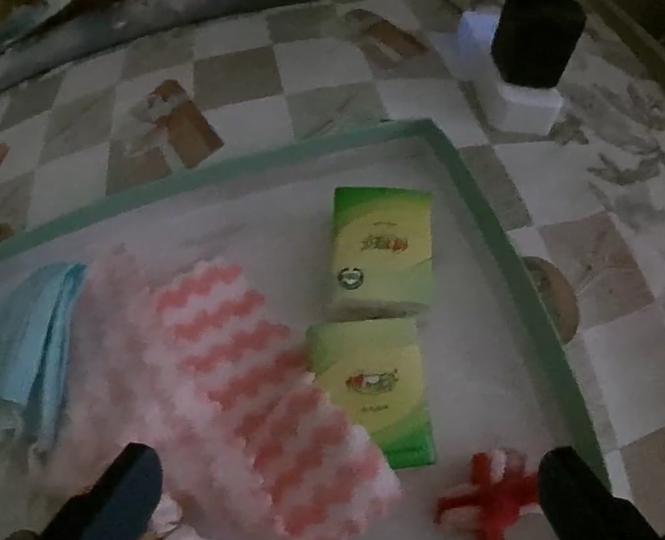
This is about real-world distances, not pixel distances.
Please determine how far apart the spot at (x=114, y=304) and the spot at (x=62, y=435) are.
Best guess: 66 millimeters.
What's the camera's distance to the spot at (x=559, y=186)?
It's roughly 255 millimeters from the lens.
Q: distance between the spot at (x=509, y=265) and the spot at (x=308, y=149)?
The distance is about 119 millimeters.
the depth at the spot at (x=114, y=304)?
195 millimeters from the camera.
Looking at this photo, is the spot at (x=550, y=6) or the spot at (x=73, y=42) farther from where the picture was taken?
Looks like the spot at (x=73, y=42).
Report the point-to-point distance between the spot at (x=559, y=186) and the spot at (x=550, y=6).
I get 114 millimeters.
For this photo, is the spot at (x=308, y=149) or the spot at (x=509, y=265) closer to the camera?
The spot at (x=509, y=265) is closest.
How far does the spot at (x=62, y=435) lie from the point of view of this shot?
Somewhere near 161 millimeters.
